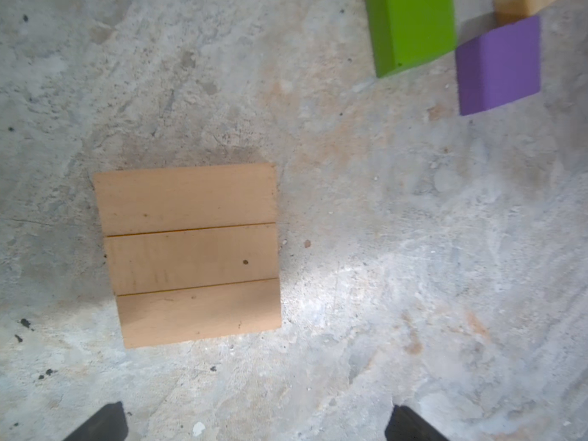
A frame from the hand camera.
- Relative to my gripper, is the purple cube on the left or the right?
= right
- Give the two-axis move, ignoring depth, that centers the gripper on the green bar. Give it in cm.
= 6.5 right, then 11.8 up
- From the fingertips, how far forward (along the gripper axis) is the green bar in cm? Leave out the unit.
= 8.2
